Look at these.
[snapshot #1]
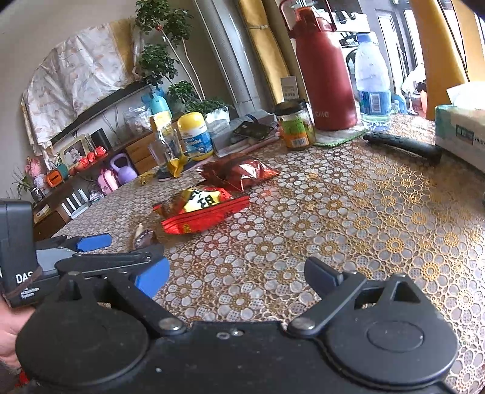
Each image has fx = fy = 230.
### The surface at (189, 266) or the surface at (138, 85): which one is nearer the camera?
I'd say the surface at (189, 266).

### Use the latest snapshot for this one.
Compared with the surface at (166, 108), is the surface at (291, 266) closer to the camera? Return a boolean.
True

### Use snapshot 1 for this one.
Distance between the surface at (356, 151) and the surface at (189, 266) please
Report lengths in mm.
Somewhere around 301 mm.

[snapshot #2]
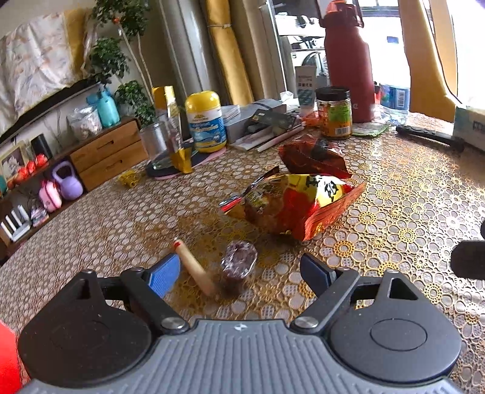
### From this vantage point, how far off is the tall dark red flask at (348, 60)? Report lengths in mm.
Depth: 331 mm.

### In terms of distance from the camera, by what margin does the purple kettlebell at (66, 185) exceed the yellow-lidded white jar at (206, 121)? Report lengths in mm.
My estimate is 777 mm.

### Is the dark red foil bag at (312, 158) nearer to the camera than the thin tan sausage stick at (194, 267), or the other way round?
It looks like the thin tan sausage stick is nearer.

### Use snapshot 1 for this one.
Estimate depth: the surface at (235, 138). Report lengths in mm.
492 mm or so.

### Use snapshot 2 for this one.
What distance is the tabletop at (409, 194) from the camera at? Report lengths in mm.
That's 207 mm.

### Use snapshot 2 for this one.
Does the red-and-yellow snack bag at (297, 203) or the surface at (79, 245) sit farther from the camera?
The surface at (79, 245) sits farther back.

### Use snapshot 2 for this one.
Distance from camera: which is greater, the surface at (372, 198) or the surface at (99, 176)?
I think the surface at (99, 176).

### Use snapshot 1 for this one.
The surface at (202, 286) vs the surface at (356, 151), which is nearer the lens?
The surface at (202, 286) sits closer.

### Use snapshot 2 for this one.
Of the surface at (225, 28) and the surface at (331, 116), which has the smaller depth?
The closer one is the surface at (331, 116).

